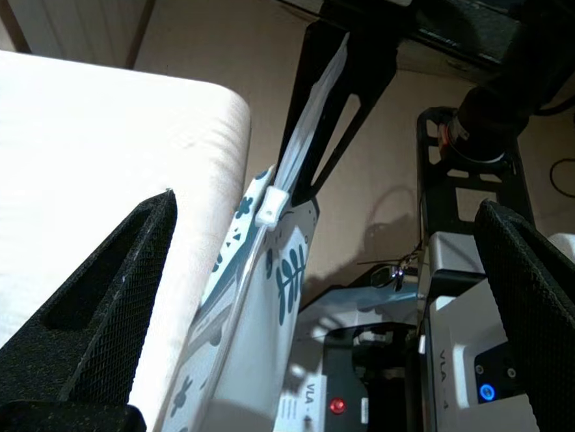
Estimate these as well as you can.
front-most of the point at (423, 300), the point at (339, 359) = the point at (423, 300)
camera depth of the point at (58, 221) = 28cm
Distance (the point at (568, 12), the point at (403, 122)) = 103cm
